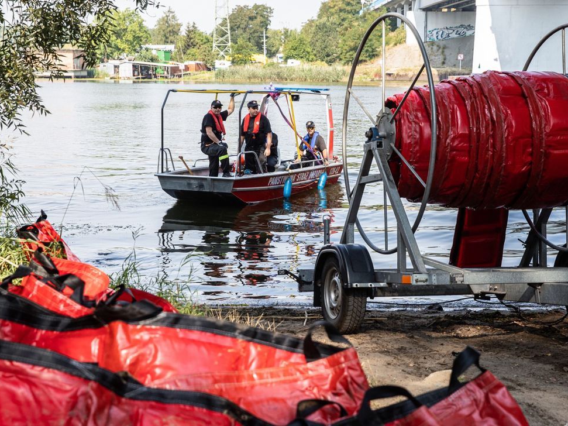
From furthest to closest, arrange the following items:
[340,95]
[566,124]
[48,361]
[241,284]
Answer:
[340,95] > [241,284] > [566,124] > [48,361]

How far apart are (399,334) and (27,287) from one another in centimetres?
395

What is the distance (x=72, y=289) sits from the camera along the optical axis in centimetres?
352

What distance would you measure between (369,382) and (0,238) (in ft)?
14.6

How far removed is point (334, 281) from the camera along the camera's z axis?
6.92 m

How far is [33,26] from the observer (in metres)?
8.38

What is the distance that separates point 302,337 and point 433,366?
42.3 inches

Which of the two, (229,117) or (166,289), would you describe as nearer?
(166,289)

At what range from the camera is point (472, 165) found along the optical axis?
6.02 m

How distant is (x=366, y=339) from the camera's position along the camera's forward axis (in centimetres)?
655

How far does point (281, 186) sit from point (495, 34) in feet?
147

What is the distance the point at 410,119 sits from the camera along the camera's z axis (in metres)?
6.19

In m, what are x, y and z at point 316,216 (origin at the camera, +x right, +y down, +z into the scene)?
(0.72, 0.08, 17.36)

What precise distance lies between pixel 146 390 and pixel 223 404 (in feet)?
0.97

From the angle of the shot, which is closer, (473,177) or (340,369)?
(340,369)

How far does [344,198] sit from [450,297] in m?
10.3

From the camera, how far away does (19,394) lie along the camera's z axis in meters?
2.76

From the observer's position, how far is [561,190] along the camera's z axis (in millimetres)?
6252

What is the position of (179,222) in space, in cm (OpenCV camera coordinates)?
(-220, 20, 1668)

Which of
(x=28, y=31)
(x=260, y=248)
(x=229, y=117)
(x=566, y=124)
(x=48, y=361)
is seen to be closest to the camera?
(x=48, y=361)

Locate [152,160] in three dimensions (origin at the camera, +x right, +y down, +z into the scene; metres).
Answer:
(-4.70, -1.89, 28.39)

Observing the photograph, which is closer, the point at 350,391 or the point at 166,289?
the point at 350,391

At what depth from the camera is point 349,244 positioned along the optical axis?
6.74 metres
